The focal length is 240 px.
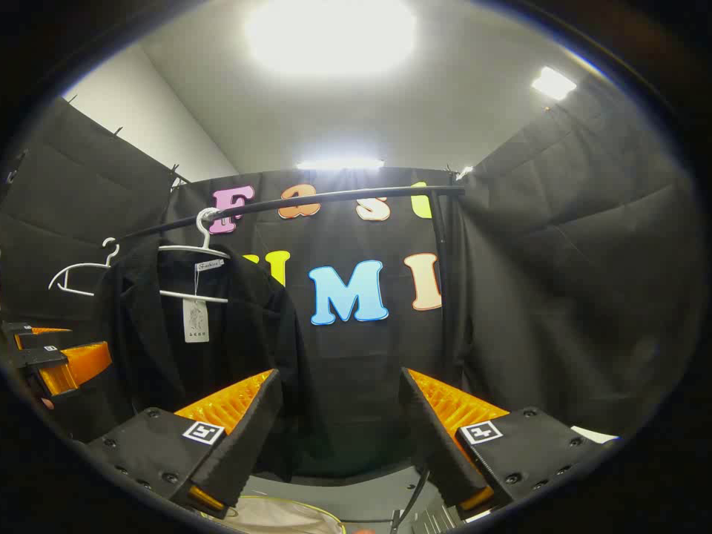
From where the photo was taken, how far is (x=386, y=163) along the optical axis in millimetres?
2875

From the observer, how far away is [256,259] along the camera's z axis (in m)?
1.11

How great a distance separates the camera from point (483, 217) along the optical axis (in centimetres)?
97.8

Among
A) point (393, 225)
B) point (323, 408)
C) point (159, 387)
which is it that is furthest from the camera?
point (393, 225)

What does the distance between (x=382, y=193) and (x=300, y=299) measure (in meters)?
0.79

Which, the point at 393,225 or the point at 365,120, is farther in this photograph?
the point at 365,120

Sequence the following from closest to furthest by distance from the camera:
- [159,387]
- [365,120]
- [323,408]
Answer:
[159,387]
[323,408]
[365,120]

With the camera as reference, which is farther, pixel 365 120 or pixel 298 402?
pixel 365 120

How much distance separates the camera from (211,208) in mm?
390

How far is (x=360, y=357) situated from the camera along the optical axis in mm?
935

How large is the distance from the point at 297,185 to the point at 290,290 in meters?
0.74

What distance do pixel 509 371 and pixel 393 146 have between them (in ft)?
9.27

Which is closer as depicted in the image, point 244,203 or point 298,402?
point 298,402

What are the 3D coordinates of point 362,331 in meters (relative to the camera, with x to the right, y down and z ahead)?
(0.029, 0.311, 0.984)

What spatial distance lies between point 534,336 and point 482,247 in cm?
50.3

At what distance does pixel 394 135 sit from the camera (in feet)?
7.75

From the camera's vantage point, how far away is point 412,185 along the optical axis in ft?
4.37

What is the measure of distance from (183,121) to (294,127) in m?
1.32

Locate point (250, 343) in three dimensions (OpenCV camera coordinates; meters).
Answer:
(-0.182, 0.149, 0.363)

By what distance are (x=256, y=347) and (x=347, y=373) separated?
2.157ft

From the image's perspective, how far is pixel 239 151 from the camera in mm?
2489

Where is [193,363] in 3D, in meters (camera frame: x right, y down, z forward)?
(-0.283, 0.191, 0.314)

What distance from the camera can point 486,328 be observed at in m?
0.81
